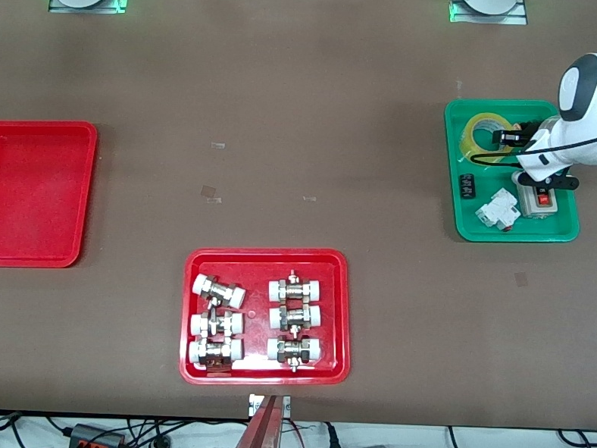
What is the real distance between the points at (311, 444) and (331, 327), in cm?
22.1
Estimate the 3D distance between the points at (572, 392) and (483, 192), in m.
0.430
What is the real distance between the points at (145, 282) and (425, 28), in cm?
90.7
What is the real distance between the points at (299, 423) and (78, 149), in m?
0.761
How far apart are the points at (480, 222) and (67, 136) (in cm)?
95.8
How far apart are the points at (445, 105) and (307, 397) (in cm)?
71.5
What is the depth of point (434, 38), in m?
1.238
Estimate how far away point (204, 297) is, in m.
1.002
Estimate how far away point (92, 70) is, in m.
1.213
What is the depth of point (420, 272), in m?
1.051
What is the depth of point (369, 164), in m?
1.134
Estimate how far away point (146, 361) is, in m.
0.993
